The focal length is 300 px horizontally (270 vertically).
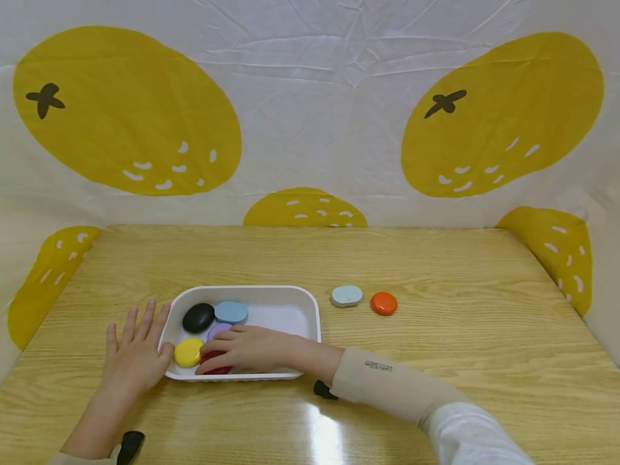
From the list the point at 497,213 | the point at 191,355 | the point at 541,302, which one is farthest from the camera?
the point at 497,213

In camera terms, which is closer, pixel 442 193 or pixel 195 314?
pixel 195 314

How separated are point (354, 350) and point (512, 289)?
17.10 inches

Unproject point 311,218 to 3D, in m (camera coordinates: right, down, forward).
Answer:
(0.002, -0.036, 0.704)

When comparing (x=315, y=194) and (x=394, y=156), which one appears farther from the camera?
(x=315, y=194)

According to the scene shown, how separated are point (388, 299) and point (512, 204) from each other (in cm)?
39.9

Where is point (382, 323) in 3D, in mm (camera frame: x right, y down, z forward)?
(135, 189, 565)

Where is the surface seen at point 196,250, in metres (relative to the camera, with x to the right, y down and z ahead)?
(-0.251, 0.044, 0.660)

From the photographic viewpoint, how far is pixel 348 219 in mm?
716

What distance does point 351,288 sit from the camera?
0.582 metres

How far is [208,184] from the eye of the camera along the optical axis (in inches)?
24.10

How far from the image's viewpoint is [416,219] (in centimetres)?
73.7

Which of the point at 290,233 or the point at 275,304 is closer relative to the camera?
the point at 275,304

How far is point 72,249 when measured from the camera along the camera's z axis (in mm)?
566

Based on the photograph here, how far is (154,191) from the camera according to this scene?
62.0cm

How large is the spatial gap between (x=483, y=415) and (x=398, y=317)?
26.8cm

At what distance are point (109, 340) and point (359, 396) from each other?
14.12 inches

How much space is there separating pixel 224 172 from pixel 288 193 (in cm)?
14.0

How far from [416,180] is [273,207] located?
31.1 centimetres

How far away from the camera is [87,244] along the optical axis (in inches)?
24.50

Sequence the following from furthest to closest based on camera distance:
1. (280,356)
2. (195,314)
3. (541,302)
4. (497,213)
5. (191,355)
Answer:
(497,213) > (541,302) > (195,314) > (191,355) > (280,356)

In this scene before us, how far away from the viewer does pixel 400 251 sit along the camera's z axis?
27.32 inches

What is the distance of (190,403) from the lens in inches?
17.44
